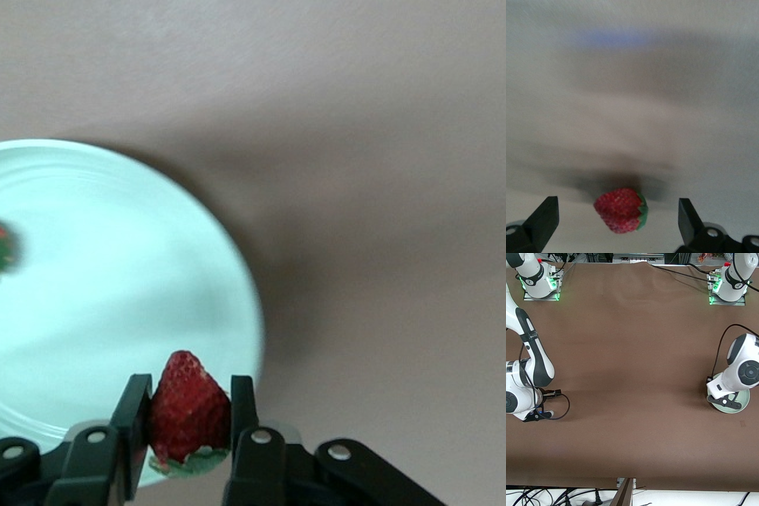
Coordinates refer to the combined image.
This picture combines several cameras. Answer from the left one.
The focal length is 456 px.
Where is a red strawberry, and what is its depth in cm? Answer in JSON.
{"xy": [188, 412], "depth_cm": 13.7}
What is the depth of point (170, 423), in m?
0.136
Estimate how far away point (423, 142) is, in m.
0.216
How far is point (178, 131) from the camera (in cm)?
21.8
